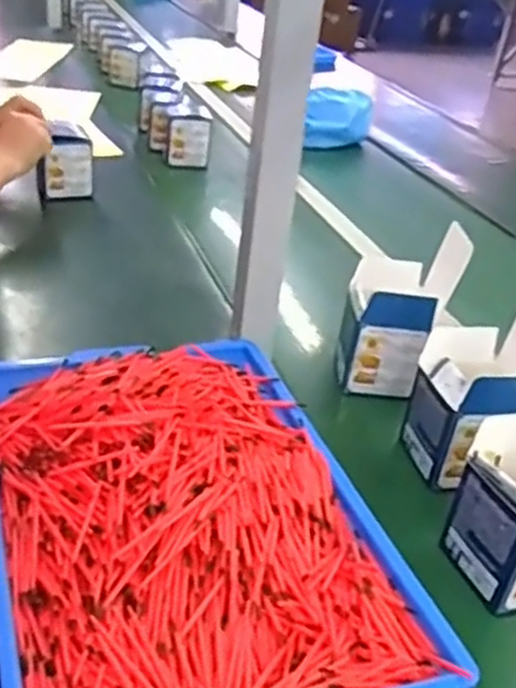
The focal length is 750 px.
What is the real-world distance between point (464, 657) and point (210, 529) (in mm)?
194

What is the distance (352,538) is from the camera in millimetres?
579

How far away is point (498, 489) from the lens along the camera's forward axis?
584 mm

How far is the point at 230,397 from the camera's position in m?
0.68

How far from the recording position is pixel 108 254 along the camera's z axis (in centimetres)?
112.5

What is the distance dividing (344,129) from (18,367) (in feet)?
3.67

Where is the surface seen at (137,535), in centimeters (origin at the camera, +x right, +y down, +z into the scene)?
(-8.7, 13.9, 53.8)

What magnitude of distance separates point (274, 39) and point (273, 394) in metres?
0.32

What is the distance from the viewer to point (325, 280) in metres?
1.36

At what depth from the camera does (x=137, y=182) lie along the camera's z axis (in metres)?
1.39

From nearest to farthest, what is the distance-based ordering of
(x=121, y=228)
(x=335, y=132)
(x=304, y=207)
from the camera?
(x=121, y=228)
(x=304, y=207)
(x=335, y=132)

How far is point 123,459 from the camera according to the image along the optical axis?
0.58m

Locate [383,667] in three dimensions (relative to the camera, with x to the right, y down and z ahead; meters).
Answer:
(0.081, 0.209, 0.484)

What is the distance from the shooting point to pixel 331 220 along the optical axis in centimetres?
133.2

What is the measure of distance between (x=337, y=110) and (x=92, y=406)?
1.17m

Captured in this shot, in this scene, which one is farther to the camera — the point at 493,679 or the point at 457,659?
the point at 493,679

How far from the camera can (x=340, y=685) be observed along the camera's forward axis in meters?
0.47

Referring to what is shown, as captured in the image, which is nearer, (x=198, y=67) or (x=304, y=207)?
(x=304, y=207)

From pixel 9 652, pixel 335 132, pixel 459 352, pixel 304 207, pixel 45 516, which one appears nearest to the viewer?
pixel 9 652

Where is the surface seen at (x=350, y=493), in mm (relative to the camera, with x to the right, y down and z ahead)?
(76, 123, 619)

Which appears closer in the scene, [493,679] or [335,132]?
[493,679]

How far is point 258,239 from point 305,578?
35.5cm

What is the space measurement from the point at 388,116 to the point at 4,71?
46.60 inches
